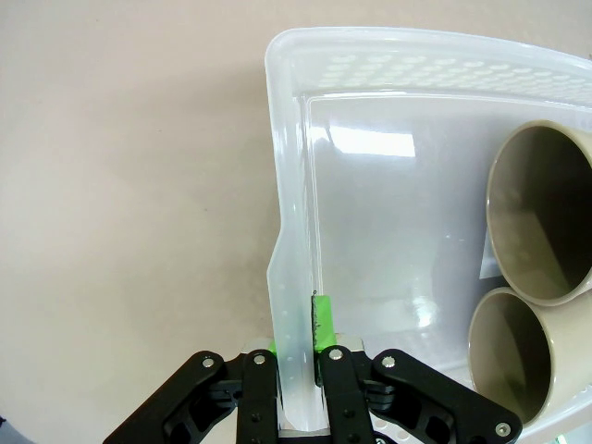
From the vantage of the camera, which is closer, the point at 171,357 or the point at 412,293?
the point at 412,293

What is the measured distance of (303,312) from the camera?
0.375ft

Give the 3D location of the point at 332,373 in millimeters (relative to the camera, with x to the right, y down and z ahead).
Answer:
(12, 46, 98)

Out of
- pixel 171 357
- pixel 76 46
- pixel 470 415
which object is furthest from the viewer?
pixel 171 357

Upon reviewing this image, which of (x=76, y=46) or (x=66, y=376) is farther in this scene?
(x=66, y=376)

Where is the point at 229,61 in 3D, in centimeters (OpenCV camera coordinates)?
(-3.6, -9.0, 16.5)

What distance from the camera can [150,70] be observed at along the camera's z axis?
0.546 ft

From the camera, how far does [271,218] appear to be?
19.0 cm

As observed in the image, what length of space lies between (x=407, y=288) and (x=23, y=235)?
28.1 cm

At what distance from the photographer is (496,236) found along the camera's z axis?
6.49 inches

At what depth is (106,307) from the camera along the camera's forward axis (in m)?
0.215

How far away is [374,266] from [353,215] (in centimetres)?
3.3

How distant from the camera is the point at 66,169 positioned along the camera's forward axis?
7.28 inches

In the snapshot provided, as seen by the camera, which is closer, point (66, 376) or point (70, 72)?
point (70, 72)

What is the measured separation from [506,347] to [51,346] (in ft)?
1.170

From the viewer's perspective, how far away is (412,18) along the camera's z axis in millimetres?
153

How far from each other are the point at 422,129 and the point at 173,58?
14.3 centimetres

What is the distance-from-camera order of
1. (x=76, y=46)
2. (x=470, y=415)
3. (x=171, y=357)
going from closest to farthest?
1. (x=470, y=415)
2. (x=76, y=46)
3. (x=171, y=357)

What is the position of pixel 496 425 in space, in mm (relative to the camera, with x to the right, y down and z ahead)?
(53, 53, 66)

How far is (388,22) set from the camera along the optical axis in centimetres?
15.5

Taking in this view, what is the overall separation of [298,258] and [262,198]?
82 mm

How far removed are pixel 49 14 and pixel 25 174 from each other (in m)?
0.118

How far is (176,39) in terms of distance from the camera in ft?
0.528
